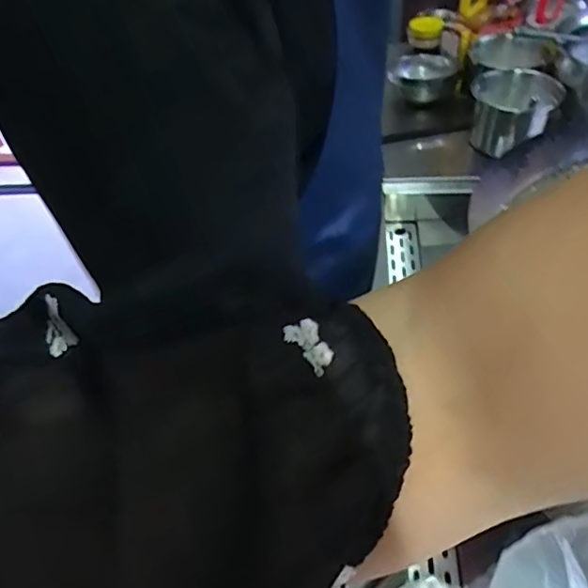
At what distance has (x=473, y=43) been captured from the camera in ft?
3.54

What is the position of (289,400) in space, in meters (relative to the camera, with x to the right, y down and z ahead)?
(-0.001, 0.025, 0.126)

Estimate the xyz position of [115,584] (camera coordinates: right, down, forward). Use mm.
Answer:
(-37, 61, 114)

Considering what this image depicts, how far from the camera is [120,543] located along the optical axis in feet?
0.37

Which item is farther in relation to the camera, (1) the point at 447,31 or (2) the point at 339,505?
(1) the point at 447,31

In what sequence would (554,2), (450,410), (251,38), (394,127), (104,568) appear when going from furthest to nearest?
(394,127)
(554,2)
(251,38)
(450,410)
(104,568)

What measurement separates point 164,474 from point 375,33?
1.541ft

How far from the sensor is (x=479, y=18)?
106.6 cm

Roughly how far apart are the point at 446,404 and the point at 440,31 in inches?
45.70

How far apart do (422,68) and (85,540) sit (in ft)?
3.81

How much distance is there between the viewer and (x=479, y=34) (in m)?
1.08

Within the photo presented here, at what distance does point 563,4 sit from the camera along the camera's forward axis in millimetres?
1020

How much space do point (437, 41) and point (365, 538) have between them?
1184mm

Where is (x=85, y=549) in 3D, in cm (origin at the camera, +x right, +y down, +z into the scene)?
(-4.2, 5.2, 11.2)

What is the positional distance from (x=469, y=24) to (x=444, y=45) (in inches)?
2.25

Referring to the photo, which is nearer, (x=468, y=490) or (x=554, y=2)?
(x=468, y=490)

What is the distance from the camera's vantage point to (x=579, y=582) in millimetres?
336

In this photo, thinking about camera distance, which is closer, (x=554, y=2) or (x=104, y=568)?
(x=104, y=568)

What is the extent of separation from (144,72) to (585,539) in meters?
0.42

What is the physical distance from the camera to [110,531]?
0.371 ft

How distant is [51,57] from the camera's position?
8.95 inches

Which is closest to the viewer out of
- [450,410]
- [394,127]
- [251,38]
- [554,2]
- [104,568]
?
[104,568]

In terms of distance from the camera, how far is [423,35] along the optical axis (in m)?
1.11
